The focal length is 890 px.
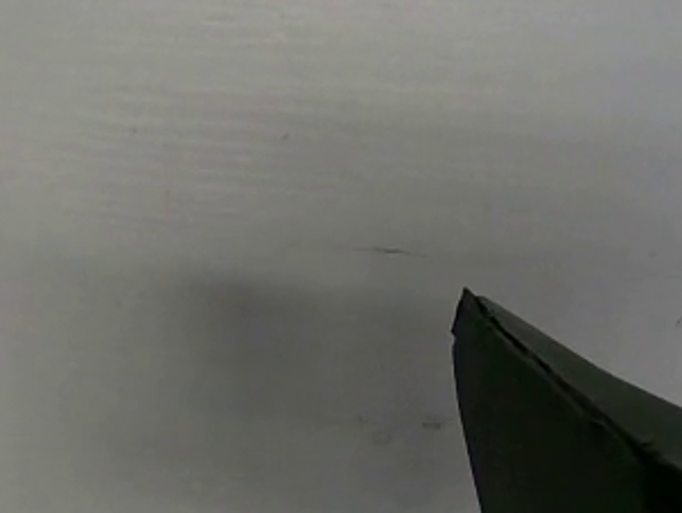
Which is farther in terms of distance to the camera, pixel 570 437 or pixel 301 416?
pixel 301 416

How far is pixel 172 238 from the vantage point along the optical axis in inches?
9.57

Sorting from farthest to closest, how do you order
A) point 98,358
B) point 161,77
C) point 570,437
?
point 98,358
point 161,77
point 570,437

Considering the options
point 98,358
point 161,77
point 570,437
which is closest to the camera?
point 570,437

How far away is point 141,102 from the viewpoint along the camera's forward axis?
23.2cm

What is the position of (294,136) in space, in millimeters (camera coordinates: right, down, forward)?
(-13, -32, 234)

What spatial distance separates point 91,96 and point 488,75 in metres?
0.105

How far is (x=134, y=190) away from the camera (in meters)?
0.239

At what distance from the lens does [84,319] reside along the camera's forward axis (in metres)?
0.251

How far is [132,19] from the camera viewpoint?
0.740 feet

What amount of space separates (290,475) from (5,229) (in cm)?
11.0

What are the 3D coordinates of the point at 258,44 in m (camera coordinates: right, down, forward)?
(-0.022, -0.055, 0.227)

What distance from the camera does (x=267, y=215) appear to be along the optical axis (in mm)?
240

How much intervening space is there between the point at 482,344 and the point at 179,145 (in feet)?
0.411

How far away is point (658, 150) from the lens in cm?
23.3

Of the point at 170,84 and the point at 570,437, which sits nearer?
the point at 570,437

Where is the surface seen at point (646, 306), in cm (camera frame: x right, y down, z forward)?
(8.1, 1.3, 24.6)

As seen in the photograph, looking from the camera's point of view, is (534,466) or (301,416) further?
(301,416)

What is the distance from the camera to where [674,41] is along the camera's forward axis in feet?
0.739

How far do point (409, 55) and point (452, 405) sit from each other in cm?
9.8

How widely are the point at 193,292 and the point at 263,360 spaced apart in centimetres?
2.8

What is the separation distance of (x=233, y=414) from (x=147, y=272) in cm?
4.9

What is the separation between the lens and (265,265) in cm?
24.5
